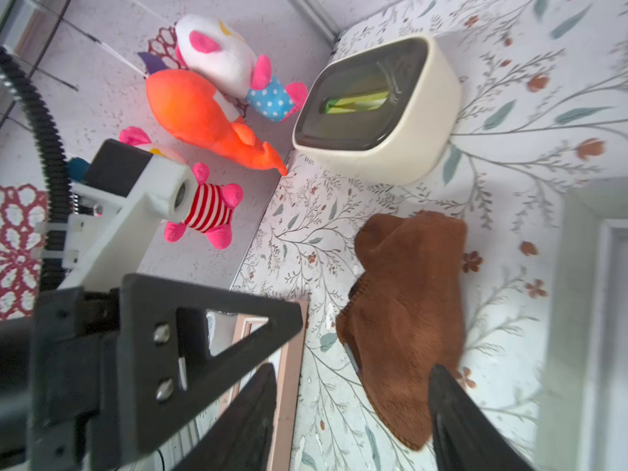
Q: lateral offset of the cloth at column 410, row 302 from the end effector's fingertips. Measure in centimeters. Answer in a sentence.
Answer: The sideways correction needed to align the end effector with the cloth at column 410, row 302 is 4.1cm right.
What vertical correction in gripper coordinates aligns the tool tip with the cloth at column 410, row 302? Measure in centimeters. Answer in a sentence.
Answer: The TCP, moving up or down in the gripper frame to center on the cloth at column 410, row 302, needs to go 4.1cm down.
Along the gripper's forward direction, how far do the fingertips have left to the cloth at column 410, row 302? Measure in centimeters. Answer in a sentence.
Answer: Along the tool axis, the cloth at column 410, row 302 sits beyond the tool tip by 8.7cm.
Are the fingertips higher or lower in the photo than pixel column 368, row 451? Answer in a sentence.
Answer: In the photo, the fingertips appear higher than pixel column 368, row 451.
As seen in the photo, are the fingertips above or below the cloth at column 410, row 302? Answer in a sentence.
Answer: In the photo, the fingertips are below the cloth at column 410, row 302.
